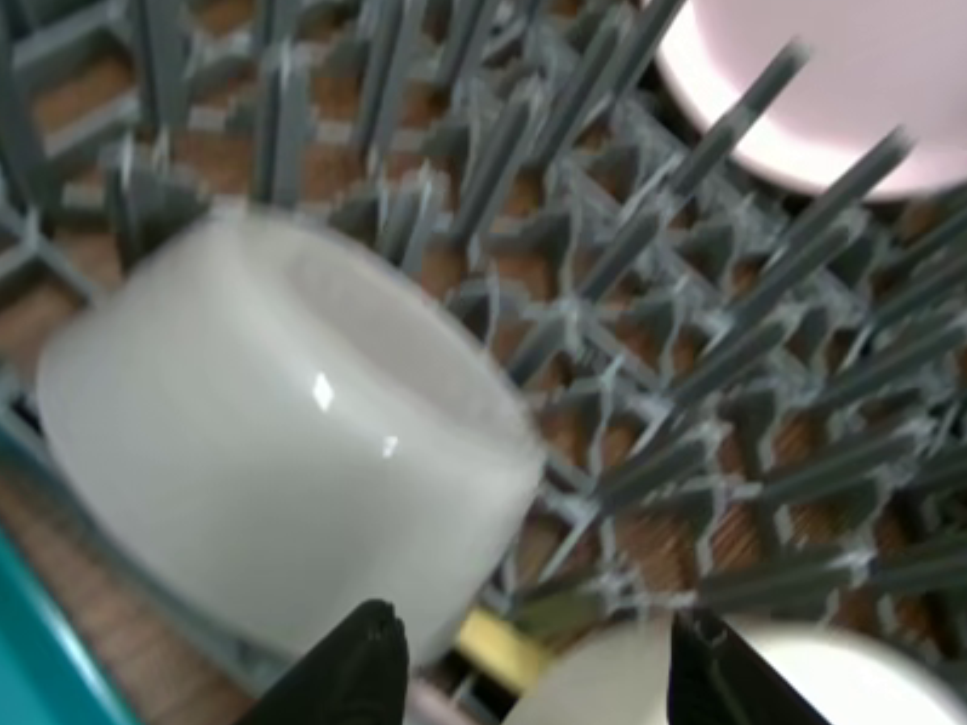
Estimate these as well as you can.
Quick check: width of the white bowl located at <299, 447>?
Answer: 9.5 cm.
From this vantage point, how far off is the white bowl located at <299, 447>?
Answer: 14.1 cm.
